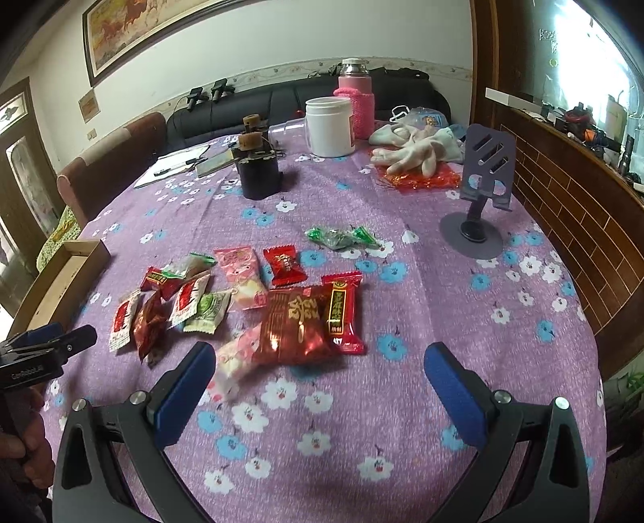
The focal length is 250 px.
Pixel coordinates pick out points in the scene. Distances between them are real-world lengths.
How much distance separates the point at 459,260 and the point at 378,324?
11.3cm

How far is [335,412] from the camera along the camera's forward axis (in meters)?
0.14

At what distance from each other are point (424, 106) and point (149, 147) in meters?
1.83

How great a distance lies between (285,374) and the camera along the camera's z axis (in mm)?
165

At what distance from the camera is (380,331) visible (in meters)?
0.18

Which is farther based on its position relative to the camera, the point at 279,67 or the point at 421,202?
the point at 279,67

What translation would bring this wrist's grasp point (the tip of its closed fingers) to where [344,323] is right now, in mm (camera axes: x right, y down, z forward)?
(16, 1, 44)

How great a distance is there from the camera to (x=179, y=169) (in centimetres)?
50.4

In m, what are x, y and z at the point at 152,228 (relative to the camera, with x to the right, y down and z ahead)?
(-0.269, -0.067, 0.326)

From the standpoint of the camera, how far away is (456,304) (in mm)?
188

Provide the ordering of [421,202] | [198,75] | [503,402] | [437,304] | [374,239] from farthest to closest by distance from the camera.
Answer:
1. [198,75]
2. [421,202]
3. [374,239]
4. [437,304]
5. [503,402]

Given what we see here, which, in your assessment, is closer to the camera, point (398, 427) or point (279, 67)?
point (398, 427)

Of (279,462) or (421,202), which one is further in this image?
(421,202)

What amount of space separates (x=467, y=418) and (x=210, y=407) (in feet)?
0.54

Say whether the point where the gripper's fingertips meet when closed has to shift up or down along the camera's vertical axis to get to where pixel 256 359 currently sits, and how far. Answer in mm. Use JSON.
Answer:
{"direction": "down", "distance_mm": 22}

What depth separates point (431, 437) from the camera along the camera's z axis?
12.1 centimetres

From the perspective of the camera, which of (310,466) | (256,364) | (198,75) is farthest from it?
(198,75)

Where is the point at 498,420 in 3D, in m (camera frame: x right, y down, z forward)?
(0.055, 0.046, 0.051)

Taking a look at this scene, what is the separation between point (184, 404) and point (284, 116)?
57.82 inches

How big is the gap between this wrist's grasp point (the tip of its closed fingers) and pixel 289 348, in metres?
0.03

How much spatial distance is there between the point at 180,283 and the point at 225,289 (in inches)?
2.26

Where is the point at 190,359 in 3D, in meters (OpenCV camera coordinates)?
(-0.054, 0.036, 0.087)

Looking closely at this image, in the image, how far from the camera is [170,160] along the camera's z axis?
565 mm

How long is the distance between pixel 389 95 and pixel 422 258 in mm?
1370

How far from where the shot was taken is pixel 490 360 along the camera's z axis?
147 mm

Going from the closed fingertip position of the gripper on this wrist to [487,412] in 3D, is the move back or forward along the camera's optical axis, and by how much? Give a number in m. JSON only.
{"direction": "back", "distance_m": 0.074}

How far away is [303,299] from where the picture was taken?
0.584ft
